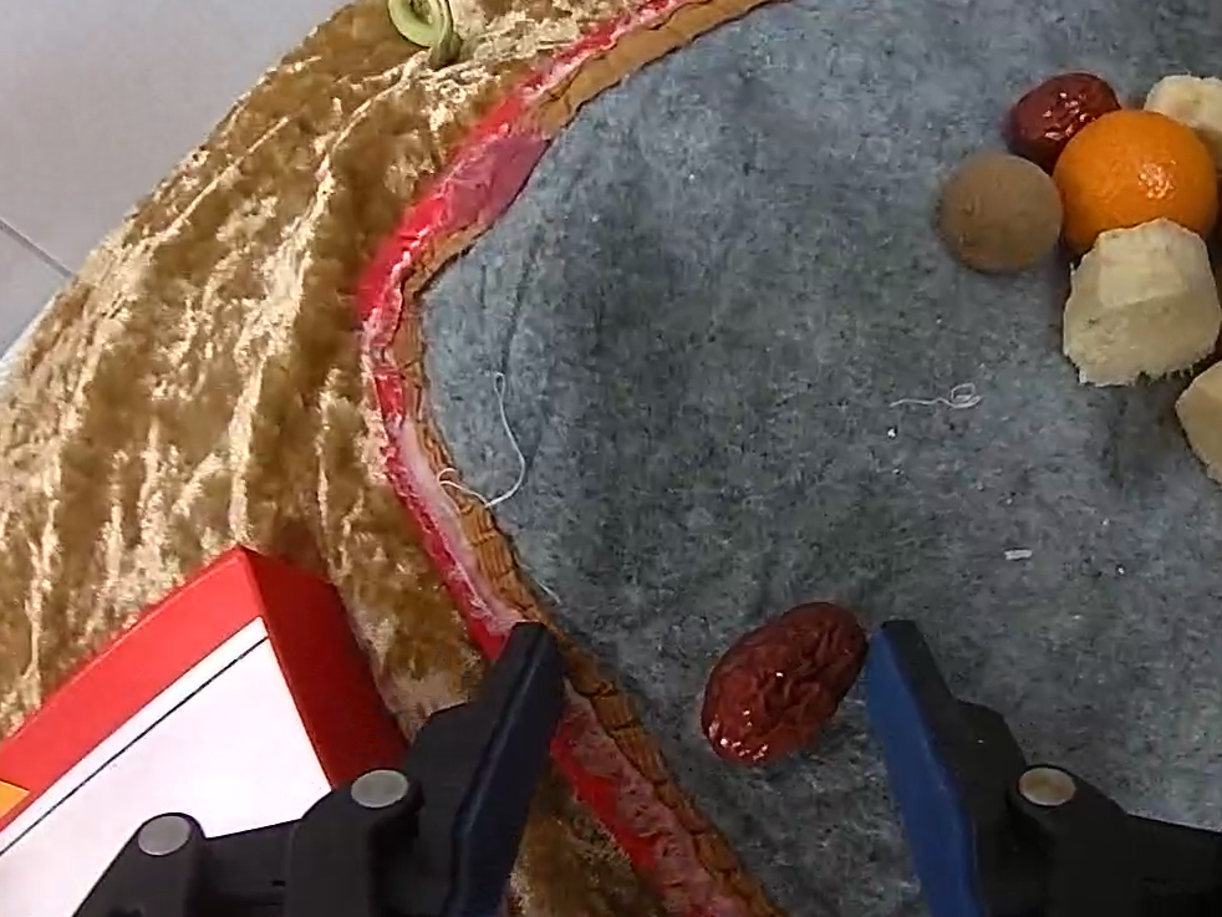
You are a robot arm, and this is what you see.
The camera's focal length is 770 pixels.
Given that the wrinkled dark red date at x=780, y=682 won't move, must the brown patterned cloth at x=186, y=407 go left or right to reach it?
Right.
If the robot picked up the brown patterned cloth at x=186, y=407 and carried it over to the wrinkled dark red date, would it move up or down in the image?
Down.
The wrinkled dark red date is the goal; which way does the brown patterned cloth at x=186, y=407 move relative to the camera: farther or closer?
Closer.
